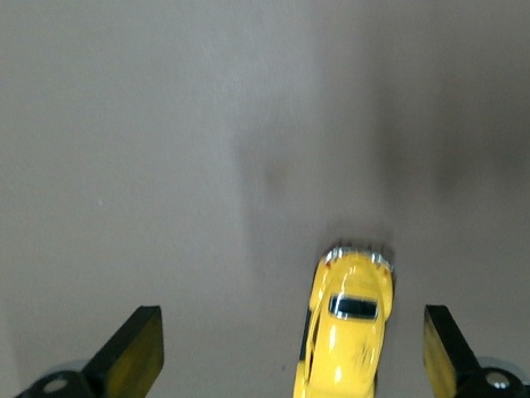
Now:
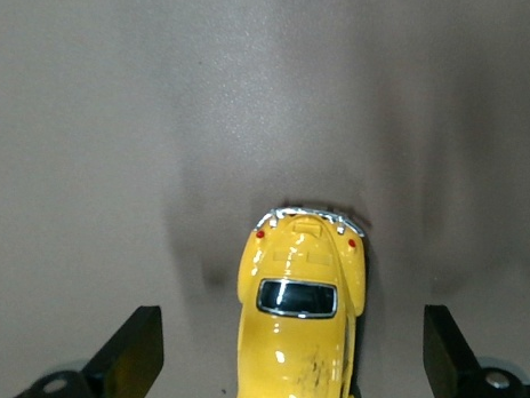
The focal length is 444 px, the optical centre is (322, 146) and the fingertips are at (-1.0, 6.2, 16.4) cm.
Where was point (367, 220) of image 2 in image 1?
[393, 255]
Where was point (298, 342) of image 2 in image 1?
[352, 335]
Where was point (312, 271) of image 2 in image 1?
[361, 290]
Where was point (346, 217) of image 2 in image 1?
[380, 253]
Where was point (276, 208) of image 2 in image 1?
[336, 247]
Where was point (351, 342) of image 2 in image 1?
[382, 337]
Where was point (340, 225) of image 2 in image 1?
[378, 263]
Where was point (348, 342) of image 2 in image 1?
[381, 337]
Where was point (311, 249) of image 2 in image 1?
[360, 276]
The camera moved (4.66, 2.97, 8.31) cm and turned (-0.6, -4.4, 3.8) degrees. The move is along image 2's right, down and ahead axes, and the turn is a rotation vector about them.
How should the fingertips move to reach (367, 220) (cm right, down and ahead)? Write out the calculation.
Same point in image 1: (393, 255)
Lens distortion: small
Without the rotation = (393, 255) rotated by (0.6, 4.4, -3.8) degrees = (435, 246)
Parallax in x = 435 - 367 = 68 px
Pixels from centre = 435 - 322 = 113 px
Depth = (focal length * move right - pixels from centre * move ahead) / parallax = (444 * 4.66 - 113 * 8.31) / 68 = (2069.04 - 939.03) / 68 = 1130.01 / 68 = 16.6 cm
Right of the camera = (x - centre x) * depth / focal length = (367 - 322) * 16.6 / 444 = 1.7 cm
Down from the camera = (y - centre y) * depth / focal length = (220 - 146) * 16.6 / 444 = 2.8 cm
Offset = (right, down, depth) - fingertips = (1.7, 2.8, 16.6) - (-1.0, 6.2, 16.4) = (2.7, -3.4, 0.2) cm
Between the fingers? no
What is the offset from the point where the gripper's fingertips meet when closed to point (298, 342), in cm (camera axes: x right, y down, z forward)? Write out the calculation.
Same point in image 1: (352, 335)
Lens distortion: small
Without the rotation = (352, 335) rotated by (0.6, 4.4, -3.8) degrees = (399, 328)
Parallax in x = 399 - 298 = 101 px
Pixels from centre = 399 - 322 = 77 px
Depth = (focal length * move right - pixels from centre * move ahead) / parallax = (444 * 4.66 - 77 * 8.31) / 101 = (2069.04 - 639.87) / 101 = 1429.17 / 101 = 14.2 cm
Right of the camera = (x - centre x) * depth / focal length = (298 - 322) * 14.2 / 444 = -0.8 cm
Down from the camera = (y - centre y) * depth / focal length = (342 - 146) * 14.2 / 444 = 6.3 cm
Offset = (right, down, depth) - fingertips = (-0.8, 6.3, 14.2) - (-1.0, 6.2, 16.4) = (0.2, 0.1, -2.2) cm
Between the fingers? yes
